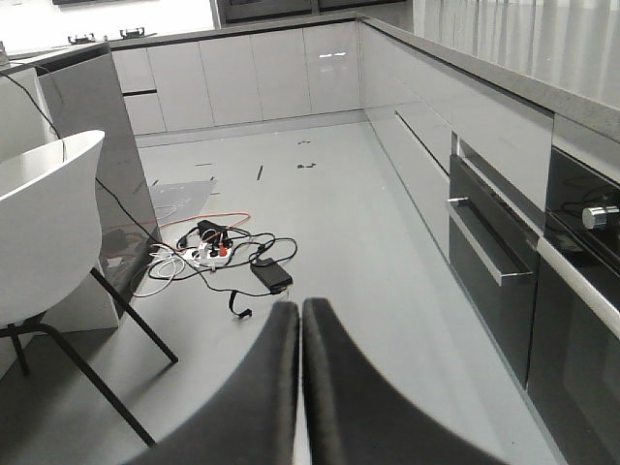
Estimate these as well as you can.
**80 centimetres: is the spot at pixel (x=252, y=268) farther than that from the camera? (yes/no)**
yes

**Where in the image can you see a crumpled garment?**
not visible

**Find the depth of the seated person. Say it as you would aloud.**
no seated person in this image

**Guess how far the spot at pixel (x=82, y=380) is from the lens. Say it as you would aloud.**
one hundred fifty-one centimetres

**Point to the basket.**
not in this picture

